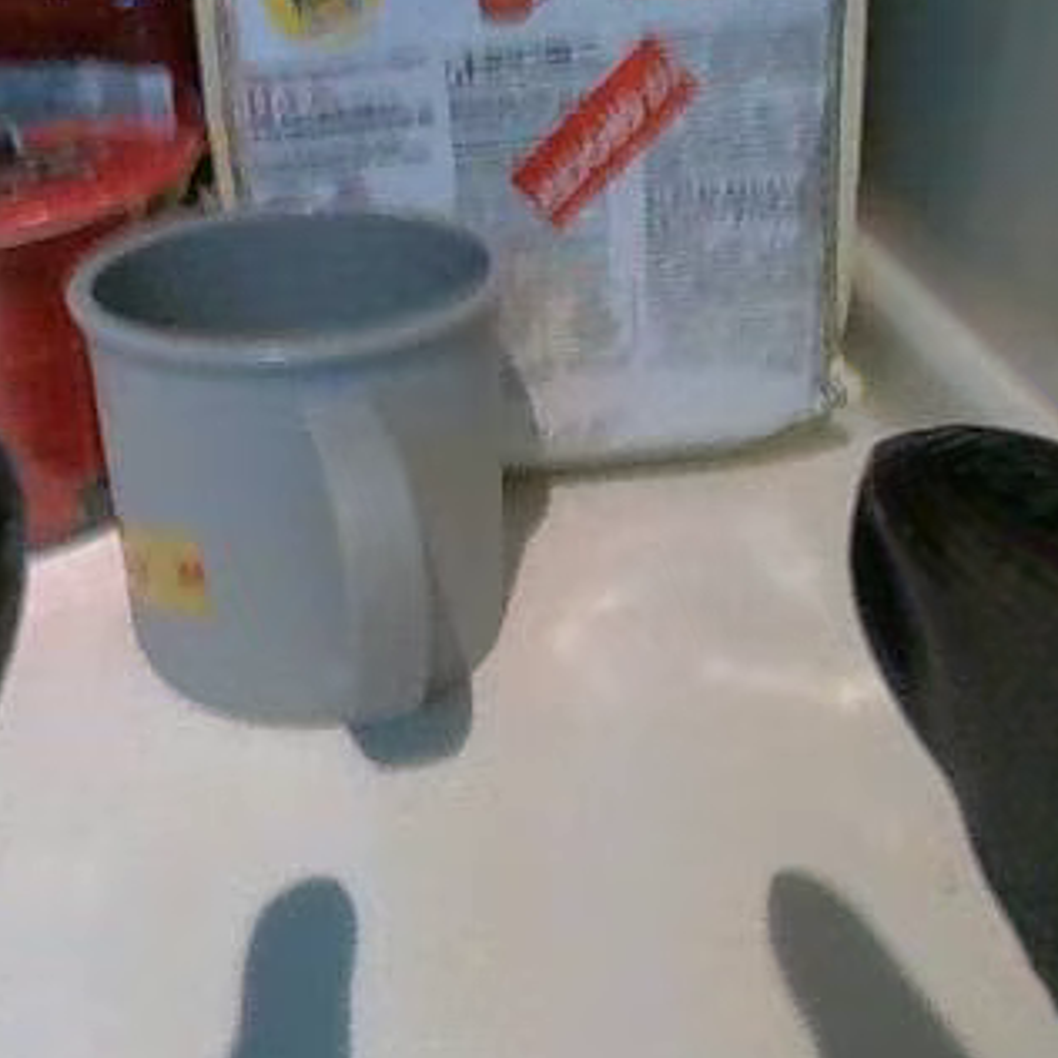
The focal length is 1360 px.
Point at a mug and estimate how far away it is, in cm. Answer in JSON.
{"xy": [289, 457], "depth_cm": 22.8}
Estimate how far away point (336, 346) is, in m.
0.221
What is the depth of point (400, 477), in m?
0.214
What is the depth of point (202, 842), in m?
0.227
